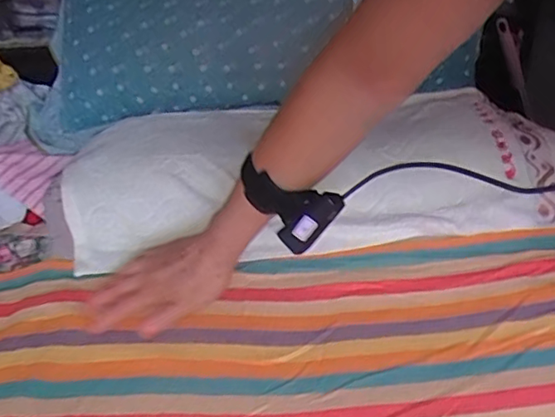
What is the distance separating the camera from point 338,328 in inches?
25.03

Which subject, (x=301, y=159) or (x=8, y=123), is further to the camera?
(x=8, y=123)

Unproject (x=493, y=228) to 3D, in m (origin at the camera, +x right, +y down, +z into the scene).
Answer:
(0.276, 0.025, 0.705)

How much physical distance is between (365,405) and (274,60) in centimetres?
53.2

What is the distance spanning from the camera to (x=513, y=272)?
2.203 ft

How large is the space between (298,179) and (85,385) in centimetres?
29.5

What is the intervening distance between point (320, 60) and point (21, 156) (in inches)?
21.87

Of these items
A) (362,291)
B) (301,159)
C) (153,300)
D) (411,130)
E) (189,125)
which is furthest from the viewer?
(189,125)

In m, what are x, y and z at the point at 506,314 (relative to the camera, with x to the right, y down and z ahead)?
(0.258, 0.119, 0.619)

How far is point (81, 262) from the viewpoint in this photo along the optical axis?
725mm

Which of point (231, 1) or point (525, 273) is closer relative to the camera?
point (525, 273)

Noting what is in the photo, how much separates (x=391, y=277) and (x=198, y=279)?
0.804 feet

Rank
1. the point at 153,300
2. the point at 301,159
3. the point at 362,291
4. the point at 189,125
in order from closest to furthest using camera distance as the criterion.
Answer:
the point at 301,159 < the point at 153,300 < the point at 362,291 < the point at 189,125

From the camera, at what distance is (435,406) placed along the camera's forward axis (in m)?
0.532

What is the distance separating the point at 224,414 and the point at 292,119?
0.290 m

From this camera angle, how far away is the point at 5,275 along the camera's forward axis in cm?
74.4

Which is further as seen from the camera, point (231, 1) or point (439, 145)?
point (231, 1)

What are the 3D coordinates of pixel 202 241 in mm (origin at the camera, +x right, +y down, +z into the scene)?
(-79, 35, 603)

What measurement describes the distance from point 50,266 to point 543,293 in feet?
1.969

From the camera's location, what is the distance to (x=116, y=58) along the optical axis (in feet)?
2.835

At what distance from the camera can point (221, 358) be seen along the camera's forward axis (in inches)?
23.73

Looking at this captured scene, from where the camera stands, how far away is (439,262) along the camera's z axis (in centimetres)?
69.9

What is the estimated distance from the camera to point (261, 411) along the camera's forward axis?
21.76 inches
